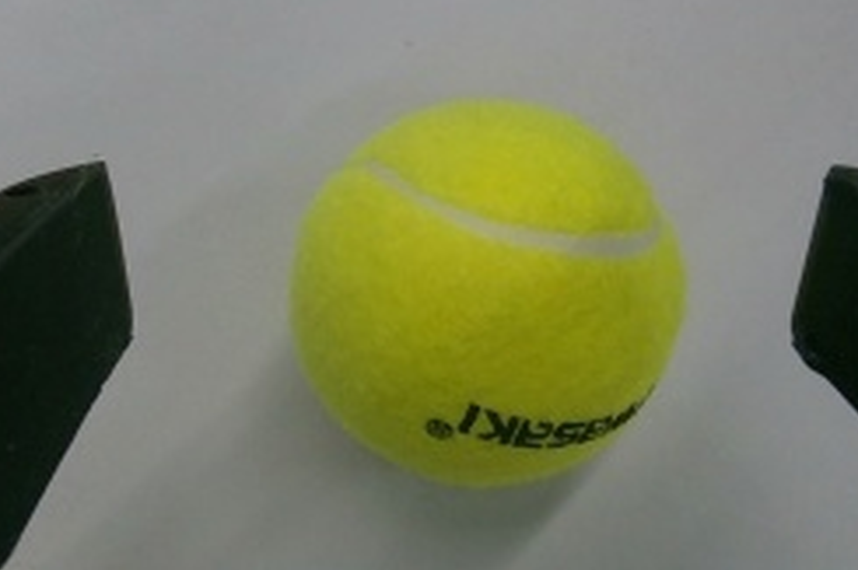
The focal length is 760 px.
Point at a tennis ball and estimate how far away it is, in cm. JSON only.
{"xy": [485, 288], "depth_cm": 10.4}
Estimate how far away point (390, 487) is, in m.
0.153
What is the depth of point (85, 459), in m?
0.150
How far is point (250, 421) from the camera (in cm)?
15.5
